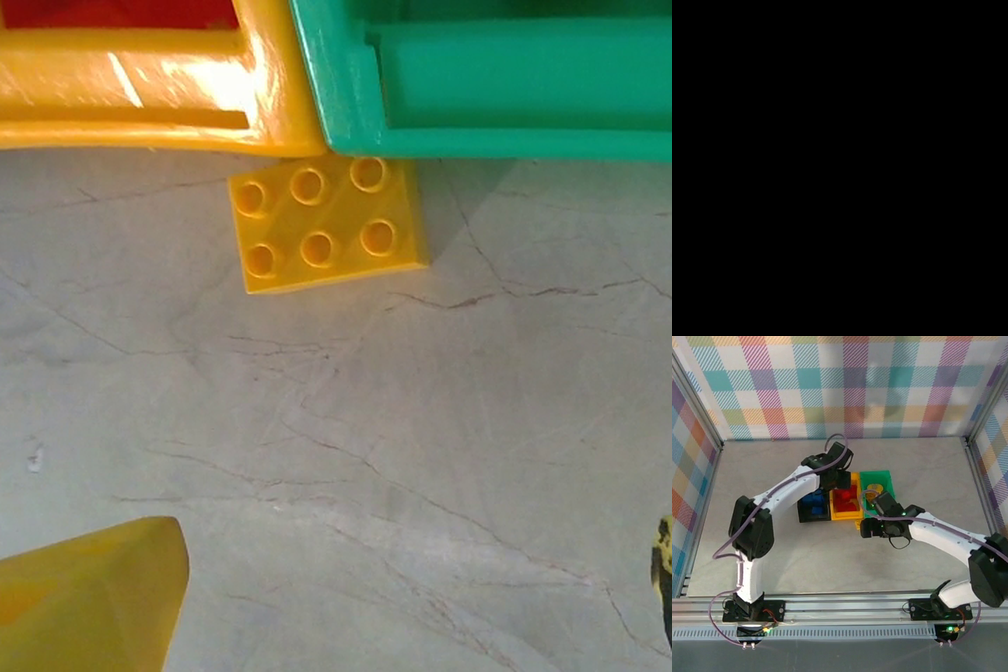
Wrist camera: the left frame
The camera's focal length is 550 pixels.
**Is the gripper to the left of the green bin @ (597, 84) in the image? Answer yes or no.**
Yes.

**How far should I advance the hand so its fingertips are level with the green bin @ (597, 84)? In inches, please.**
1.9 in.

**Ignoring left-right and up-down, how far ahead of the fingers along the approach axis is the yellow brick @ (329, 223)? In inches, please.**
2.8 in.

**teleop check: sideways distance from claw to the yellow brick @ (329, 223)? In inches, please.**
0.9 in left.

